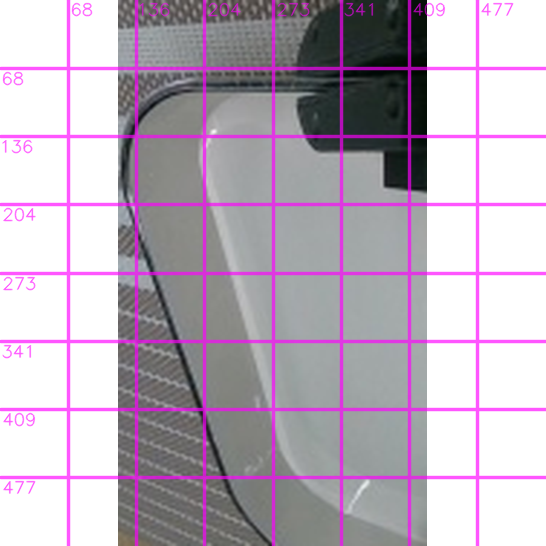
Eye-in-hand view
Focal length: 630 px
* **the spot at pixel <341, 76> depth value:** 86 mm.
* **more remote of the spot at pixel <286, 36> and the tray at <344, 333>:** The tray at <344, 333>.
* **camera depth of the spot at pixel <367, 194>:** 117 mm.
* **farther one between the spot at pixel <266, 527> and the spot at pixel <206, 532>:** The spot at pixel <206, 532>.
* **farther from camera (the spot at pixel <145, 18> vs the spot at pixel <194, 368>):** The spot at pixel <194, 368>.
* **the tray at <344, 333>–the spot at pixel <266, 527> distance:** 75 mm.
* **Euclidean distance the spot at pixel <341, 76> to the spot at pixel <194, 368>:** 105 mm.
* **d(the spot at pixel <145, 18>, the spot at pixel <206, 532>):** 206 mm.
